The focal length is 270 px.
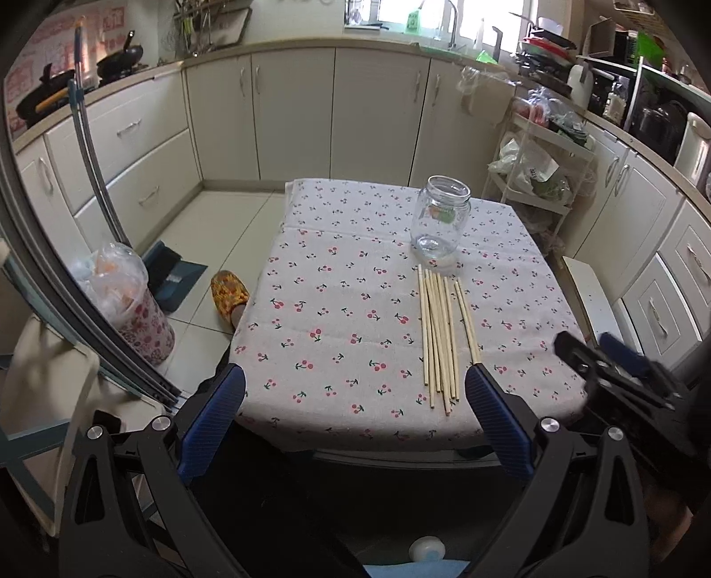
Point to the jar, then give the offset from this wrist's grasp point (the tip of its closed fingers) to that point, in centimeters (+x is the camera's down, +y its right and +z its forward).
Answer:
(440,218), offset (-13.6, 12.5, 24.0)

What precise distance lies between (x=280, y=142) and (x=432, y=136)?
0.69 meters

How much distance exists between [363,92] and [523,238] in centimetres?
86.1

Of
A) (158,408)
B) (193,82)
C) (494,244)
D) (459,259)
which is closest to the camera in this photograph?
(158,408)

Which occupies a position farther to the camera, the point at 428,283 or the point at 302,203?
the point at 302,203

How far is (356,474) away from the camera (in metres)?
0.55

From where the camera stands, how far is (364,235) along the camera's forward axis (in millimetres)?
456

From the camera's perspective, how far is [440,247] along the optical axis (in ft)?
1.35

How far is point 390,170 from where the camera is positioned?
1.17 m

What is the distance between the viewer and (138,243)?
0.92 meters

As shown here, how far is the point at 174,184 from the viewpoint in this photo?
1.07 meters

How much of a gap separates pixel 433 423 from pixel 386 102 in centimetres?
112.4

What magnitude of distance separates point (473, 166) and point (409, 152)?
294 millimetres

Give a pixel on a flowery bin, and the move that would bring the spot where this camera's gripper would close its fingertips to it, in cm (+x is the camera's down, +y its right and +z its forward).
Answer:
[133, 307], offset (1.0, -55.0, 39.2)

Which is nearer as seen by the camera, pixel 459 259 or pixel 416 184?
pixel 459 259

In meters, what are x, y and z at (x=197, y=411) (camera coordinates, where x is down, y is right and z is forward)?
(0.041, -0.052, 0.074)

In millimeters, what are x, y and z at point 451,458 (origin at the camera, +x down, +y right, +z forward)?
(440, 255, 582)

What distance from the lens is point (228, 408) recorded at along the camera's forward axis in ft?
0.30

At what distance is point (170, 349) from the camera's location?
0.71 meters
